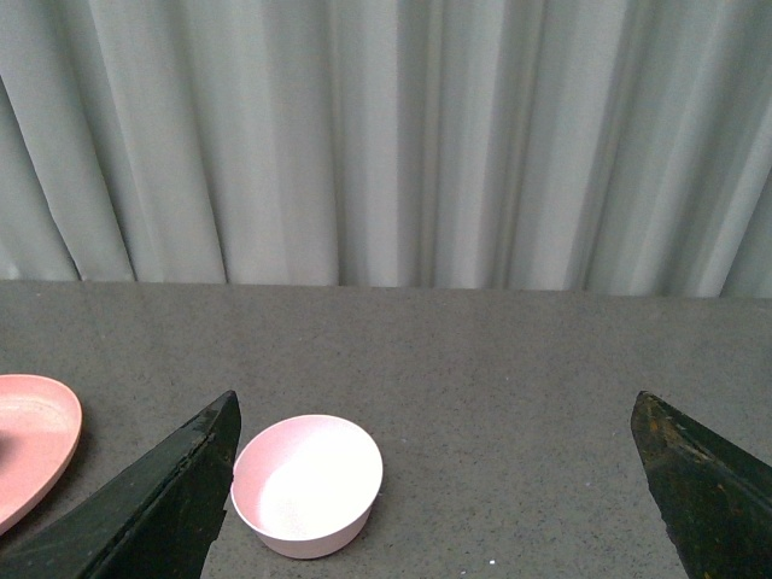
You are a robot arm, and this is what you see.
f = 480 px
Measured sideways from the fingers, the position of the bowl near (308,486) is 8 centimeters to the left.
To aim directly at the bowl, the end effector must shift, in its own camera frame, down.
The remaining forward travel before the fingers are even with the bowl is 21 centimeters.
